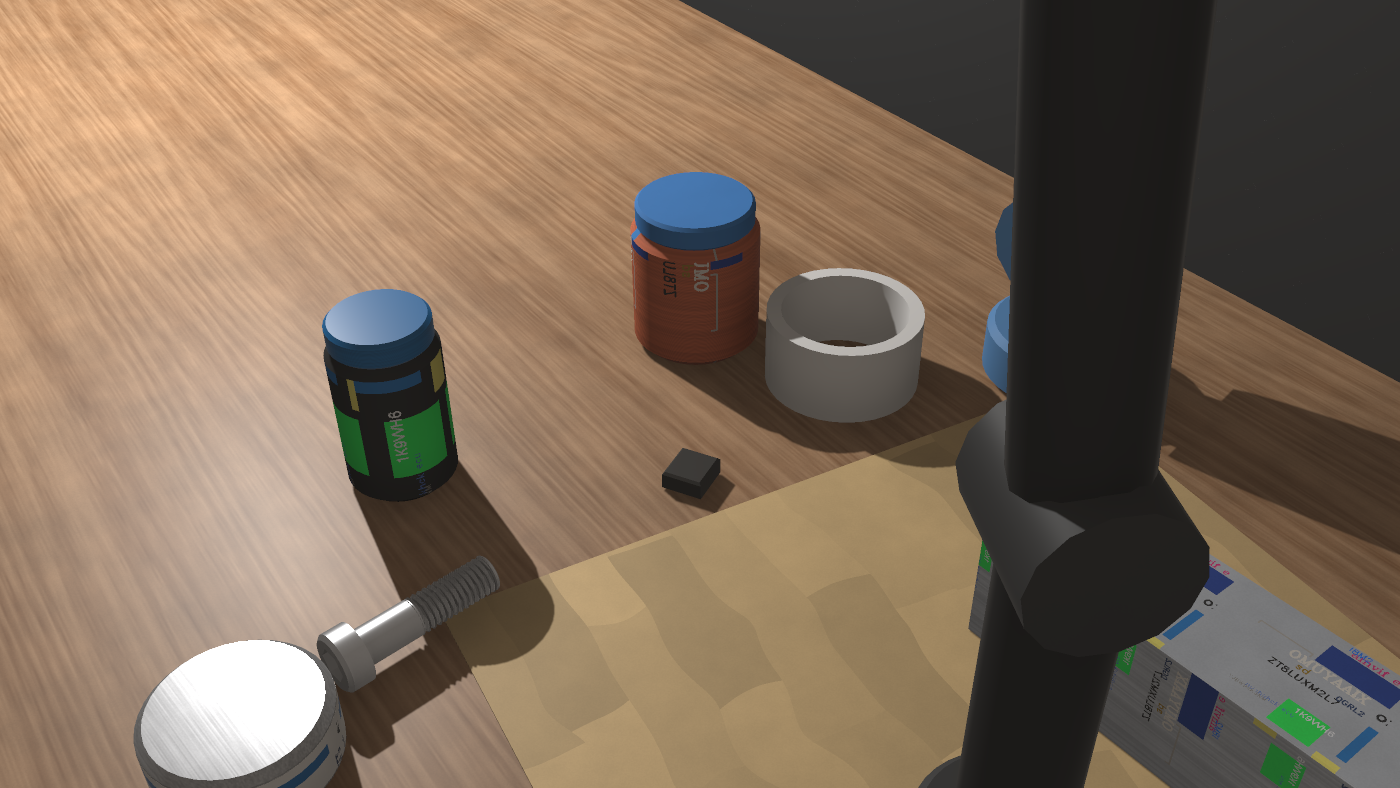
1. what depth is point (189, 367) at
[A] 50.5 centimeters [B] 85.2 centimeters [C] 29.9 centimeters
[B]
2. Camera distance of point (896, 579)?
[A] 69.9 centimeters [B] 32.5 centimeters
[A]
3. Roughly how much farther back than the can located at (243, 721) is point (85, 208)?
[A] 42.7 centimeters [B] 24.3 centimeters
[A]
4. Estimate how far the jar located at (695, 267) lies from point (1185, 515) in the physical scene.
[A] 71.9 centimeters [B] 119.6 centimeters [C] 43.3 centimeters
[C]
5. Let me check the distance from the block located at (691, 473) to point (896, 579).
[A] 12.7 centimeters [B] 6.2 centimeters [C] 8.9 centimeters
[A]
